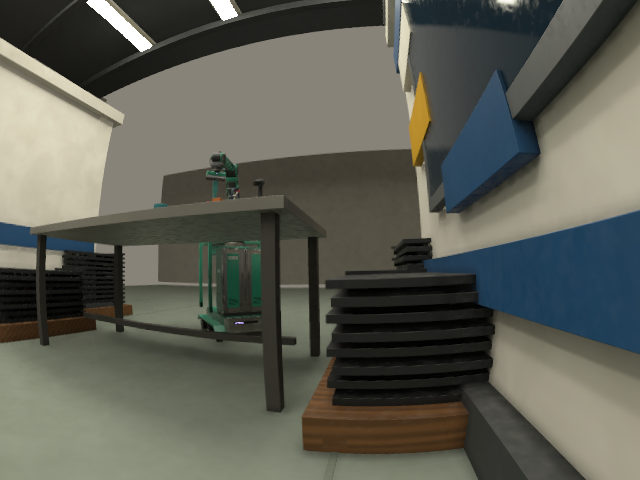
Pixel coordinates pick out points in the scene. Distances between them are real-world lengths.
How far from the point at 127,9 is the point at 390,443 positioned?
24.109 ft

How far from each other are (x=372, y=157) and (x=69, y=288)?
12.676 metres

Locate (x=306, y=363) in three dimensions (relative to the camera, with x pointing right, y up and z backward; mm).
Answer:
(-83, -758, -1713)

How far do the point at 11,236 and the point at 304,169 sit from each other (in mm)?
12501

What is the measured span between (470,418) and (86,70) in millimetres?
9416

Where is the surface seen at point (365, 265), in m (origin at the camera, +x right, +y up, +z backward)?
(1.955, -1.096, -12.612)

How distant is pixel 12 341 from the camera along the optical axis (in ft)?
4.041

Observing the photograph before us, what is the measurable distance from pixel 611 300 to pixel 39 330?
8.878ft

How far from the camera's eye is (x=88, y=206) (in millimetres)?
2705

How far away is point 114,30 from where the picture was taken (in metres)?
4.235

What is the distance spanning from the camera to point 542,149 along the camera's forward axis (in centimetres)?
48.9

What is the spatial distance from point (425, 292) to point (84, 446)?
1243 mm

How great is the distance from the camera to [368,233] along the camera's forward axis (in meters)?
12.728

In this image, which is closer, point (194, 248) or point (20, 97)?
point (20, 97)

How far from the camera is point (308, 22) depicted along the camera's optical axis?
5.092 metres

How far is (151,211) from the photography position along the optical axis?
3.858ft

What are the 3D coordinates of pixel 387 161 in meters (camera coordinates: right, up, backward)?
(3.060, 3.558, -12.892)

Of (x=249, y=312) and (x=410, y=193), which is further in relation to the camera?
(x=410, y=193)

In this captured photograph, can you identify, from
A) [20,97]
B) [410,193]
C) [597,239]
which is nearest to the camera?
[597,239]

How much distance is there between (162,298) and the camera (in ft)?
18.160

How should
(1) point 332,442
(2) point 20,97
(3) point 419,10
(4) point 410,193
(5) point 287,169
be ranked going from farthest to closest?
(5) point 287,169, (4) point 410,193, (2) point 20,97, (3) point 419,10, (1) point 332,442

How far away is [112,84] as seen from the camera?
6.105 metres

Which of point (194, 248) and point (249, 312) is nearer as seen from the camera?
point (249, 312)
